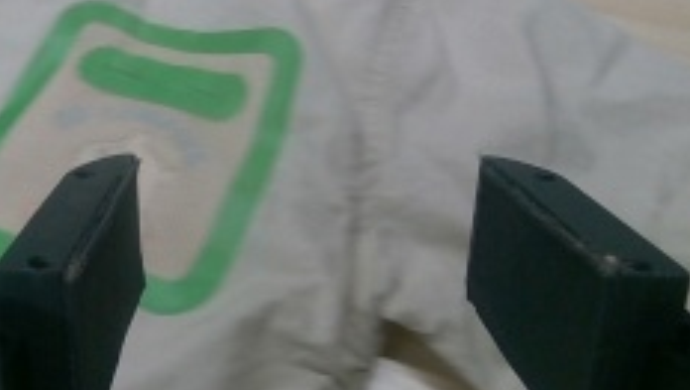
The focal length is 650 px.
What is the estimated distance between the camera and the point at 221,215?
0.199 m

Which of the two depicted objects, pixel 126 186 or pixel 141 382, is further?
pixel 141 382

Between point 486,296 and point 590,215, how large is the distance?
22 mm

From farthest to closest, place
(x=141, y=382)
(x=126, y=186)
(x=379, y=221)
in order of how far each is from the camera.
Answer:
(x=379, y=221) > (x=141, y=382) > (x=126, y=186)

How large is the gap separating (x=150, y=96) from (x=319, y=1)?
0.249 ft

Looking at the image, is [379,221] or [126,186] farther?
[379,221]

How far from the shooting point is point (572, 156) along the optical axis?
0.716ft

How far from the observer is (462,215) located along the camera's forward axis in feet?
0.674

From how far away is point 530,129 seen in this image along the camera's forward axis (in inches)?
8.76

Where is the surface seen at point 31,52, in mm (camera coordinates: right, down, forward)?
(-118, -54, 227)

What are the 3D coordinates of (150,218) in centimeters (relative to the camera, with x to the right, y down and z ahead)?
(-6.1, 0.8, 19.7)

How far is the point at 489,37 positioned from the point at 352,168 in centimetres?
7.6

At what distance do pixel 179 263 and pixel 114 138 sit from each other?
53 mm

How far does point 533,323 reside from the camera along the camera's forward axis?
9.0 centimetres

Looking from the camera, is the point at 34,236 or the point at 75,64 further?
the point at 75,64

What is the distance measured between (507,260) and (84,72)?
0.181 metres

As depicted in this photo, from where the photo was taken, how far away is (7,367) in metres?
0.067

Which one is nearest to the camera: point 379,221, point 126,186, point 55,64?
point 126,186

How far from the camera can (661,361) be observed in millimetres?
78

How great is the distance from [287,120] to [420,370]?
90 mm

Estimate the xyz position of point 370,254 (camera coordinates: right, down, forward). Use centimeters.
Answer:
(0.7, 1.7, 19.7)

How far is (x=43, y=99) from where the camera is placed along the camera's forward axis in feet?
0.709

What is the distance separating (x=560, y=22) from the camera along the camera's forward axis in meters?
0.247
